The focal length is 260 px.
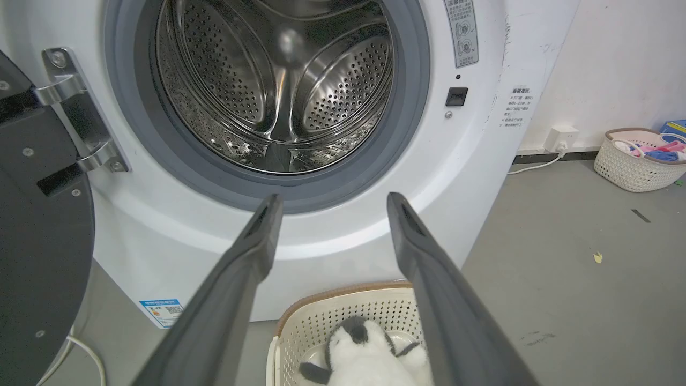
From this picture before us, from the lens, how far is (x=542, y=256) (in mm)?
690

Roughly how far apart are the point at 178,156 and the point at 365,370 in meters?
0.400

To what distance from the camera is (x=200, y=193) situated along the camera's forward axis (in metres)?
0.349

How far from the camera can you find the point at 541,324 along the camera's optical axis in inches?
21.72

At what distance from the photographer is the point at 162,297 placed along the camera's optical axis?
0.454m

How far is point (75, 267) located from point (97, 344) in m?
0.407

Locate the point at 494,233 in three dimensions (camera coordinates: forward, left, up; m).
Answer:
(0.757, -0.467, -0.139)

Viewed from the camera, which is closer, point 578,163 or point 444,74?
point 444,74

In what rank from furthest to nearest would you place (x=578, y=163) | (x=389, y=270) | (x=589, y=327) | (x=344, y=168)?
1. (x=578, y=163)
2. (x=589, y=327)
3. (x=389, y=270)
4. (x=344, y=168)

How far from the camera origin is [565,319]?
557mm

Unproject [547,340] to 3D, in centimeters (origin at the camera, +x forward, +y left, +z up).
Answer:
(52.4, -45.0, -32.6)

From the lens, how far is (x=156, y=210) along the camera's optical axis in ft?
1.181

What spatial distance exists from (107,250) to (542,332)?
0.827 m

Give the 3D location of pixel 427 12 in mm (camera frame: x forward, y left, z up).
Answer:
(246, -89, 169)

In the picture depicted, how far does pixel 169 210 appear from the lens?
0.363 m

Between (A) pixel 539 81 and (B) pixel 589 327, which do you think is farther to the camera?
(B) pixel 589 327

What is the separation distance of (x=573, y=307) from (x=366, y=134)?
656 millimetres

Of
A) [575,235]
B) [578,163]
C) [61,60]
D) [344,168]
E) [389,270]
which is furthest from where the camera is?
[578,163]

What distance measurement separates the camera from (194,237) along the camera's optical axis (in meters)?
0.385

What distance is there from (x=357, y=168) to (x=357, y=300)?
25.4cm

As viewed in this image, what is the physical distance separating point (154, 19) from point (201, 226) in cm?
26.3

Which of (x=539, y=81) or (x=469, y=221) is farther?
(x=469, y=221)

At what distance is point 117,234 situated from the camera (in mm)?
355
